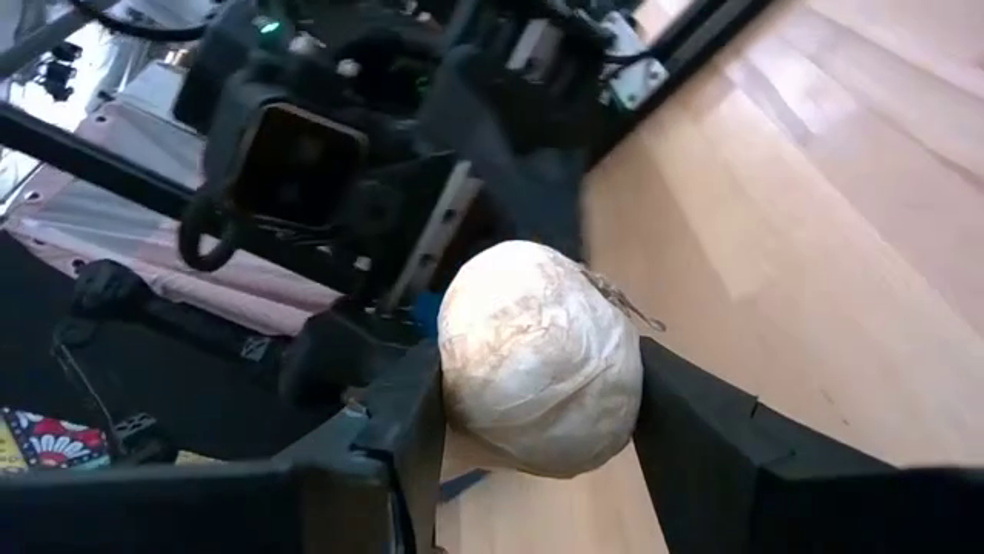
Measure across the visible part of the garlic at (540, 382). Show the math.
Physical size ≈ 4.3 cm
Edges: (540, 243), (540, 476)
Size in the image = 476 - 243 = 233 px
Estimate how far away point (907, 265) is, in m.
0.288
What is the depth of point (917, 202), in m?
0.297
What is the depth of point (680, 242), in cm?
43.4
